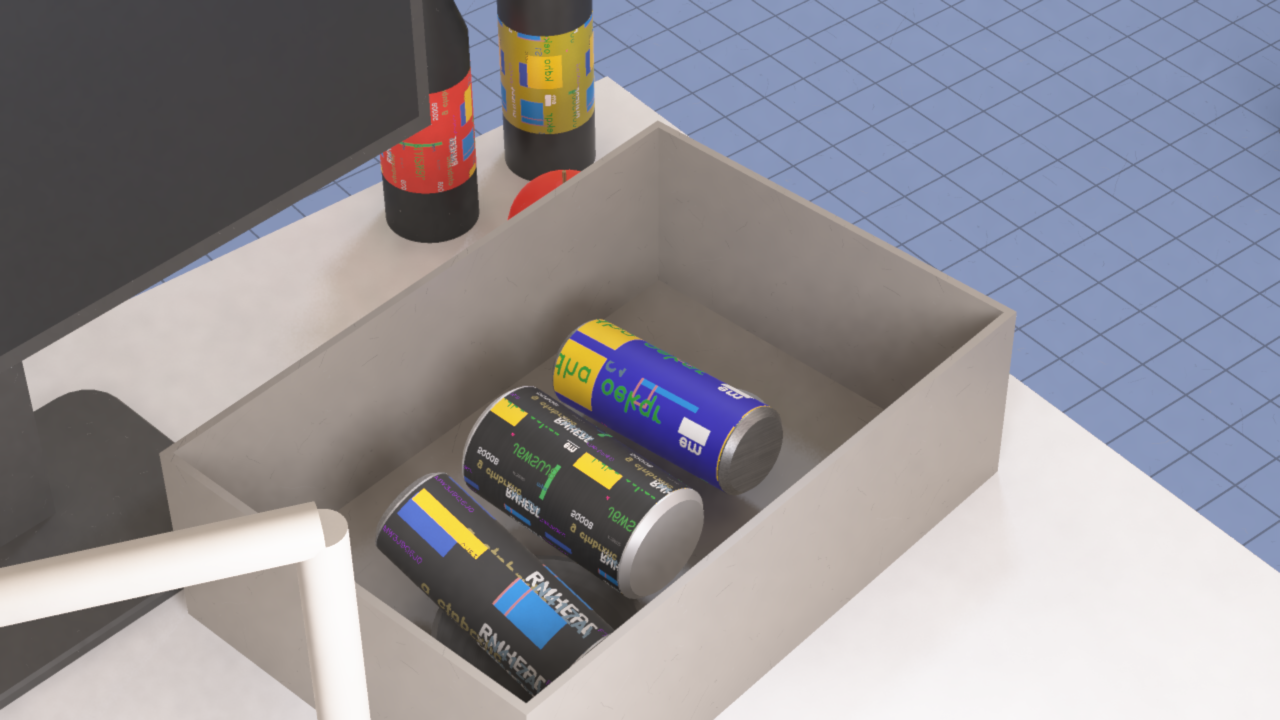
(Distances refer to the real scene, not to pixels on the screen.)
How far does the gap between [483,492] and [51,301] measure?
0.812 ft

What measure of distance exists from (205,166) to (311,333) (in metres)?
0.208

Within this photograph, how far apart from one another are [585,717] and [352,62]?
1.345 ft

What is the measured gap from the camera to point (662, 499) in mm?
1327

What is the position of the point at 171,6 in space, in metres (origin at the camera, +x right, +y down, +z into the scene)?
(-0.237, -0.179, 1.307)

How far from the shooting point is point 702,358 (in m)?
1.543

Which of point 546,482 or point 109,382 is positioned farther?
point 109,382

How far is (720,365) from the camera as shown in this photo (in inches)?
60.54

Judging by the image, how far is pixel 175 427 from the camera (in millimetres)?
1505

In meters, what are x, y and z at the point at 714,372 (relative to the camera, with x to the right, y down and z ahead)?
(0.044, 0.007, 1.533)

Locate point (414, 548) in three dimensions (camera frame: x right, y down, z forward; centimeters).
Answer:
(-11.6, 9.7, 132.5)

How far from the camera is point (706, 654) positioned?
1297mm

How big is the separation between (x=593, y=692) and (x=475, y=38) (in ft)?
5.616

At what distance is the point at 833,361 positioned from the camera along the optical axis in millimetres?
1518

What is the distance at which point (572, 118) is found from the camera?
1.646 metres

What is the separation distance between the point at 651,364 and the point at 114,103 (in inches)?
12.93

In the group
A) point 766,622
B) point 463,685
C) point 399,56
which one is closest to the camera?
point 463,685

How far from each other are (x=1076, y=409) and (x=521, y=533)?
1071 mm

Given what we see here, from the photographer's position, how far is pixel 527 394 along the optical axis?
1384mm

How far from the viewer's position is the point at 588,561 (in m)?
1.343

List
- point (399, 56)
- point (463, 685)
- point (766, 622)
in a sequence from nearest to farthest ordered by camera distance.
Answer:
point (463, 685)
point (766, 622)
point (399, 56)

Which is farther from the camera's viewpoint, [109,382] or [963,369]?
[109,382]
